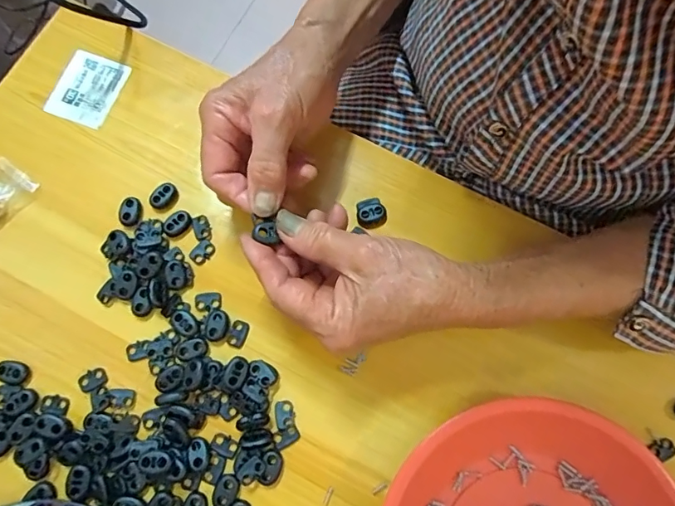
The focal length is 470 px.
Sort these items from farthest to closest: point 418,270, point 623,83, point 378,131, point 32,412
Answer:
1. point 378,131
2. point 32,412
3. point 418,270
4. point 623,83

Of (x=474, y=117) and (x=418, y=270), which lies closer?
(x=418, y=270)

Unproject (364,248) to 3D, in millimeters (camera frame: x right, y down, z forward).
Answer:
(15, -3, 263)

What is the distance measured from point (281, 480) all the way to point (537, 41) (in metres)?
0.314

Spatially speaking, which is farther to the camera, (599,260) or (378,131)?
(378,131)

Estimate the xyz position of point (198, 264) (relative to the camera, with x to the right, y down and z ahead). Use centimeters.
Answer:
(-10.1, 0.8, 34.2)

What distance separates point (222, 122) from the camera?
29.1 cm

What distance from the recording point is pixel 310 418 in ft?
1.046

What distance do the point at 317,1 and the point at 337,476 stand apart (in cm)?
31.7

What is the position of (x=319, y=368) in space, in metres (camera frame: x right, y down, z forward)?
(-0.013, 0.081, 0.330)

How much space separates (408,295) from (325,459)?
136 millimetres

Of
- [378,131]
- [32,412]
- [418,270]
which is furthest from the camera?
[378,131]

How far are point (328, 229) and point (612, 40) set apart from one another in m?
0.162

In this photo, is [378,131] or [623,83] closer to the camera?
[623,83]

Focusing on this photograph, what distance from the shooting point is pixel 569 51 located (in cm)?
25.5

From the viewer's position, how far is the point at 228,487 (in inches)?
11.93

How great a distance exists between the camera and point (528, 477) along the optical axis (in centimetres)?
30.7

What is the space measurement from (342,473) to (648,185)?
26.9cm

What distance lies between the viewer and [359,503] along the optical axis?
30.6 cm

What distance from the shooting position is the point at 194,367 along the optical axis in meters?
0.315

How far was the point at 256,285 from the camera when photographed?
345 mm

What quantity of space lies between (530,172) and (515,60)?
0.073 metres

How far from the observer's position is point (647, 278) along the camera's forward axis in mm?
279
